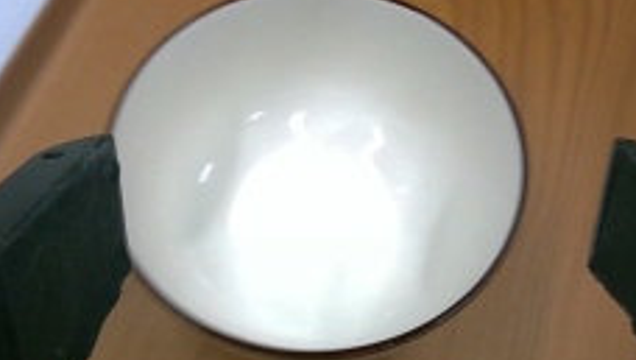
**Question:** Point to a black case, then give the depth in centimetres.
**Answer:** Not visible.

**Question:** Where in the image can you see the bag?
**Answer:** Not in the image.

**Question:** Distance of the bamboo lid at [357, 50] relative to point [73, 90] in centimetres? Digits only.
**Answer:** Bamboo lid not found.

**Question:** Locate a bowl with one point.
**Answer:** [319, 166]

